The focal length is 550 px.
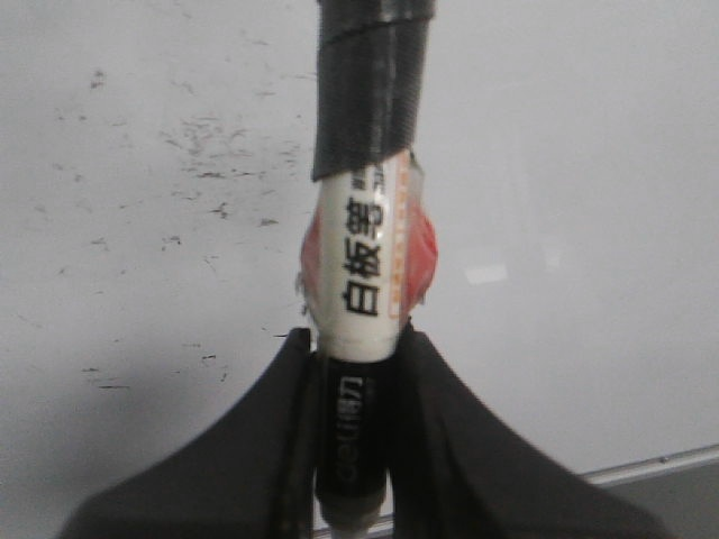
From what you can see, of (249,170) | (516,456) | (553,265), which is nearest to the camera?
(516,456)

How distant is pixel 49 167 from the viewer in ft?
0.71

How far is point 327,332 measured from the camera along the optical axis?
97mm

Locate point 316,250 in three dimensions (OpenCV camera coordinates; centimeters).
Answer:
(-0.8, 0.1, 9.8)

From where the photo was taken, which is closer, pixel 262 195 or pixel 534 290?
pixel 262 195

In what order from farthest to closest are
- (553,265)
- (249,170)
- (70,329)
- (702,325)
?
(702,325) → (553,265) → (70,329) → (249,170)

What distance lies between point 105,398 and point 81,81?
0.517 feet

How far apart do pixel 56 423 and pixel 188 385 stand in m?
0.07

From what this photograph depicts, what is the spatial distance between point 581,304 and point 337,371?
233 mm

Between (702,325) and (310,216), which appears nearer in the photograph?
(310,216)

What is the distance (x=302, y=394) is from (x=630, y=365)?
294mm

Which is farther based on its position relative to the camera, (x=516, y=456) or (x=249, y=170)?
(x=249, y=170)

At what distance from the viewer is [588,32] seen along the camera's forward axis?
226mm

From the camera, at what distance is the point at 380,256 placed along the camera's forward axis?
9.1 centimetres

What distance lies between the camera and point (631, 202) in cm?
26.9

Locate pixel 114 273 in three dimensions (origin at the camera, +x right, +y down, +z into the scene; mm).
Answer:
(-108, 13, 242)

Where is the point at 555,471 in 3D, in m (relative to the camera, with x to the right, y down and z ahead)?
(0.022, 0.026, 0.064)

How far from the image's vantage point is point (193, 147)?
0.730ft

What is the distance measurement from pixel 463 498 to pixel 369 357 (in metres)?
0.04

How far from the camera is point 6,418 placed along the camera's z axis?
27.2cm

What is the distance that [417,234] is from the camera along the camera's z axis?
99 mm

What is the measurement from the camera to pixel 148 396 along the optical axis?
28.4cm

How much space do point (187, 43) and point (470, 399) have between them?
0.569 ft
